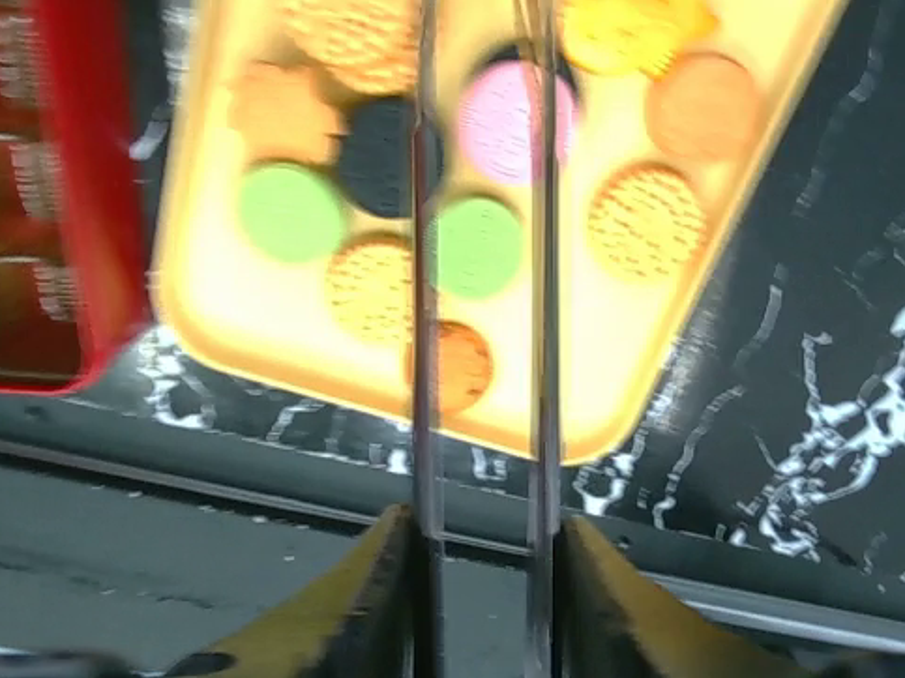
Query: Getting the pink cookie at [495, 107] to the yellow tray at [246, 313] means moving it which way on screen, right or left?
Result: left
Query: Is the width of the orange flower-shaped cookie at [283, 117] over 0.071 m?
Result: no
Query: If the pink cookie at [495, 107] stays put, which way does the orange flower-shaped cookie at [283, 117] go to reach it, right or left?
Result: right
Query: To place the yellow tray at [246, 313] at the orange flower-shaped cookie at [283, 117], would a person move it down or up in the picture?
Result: up
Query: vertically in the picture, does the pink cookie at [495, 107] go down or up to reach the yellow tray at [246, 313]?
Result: down
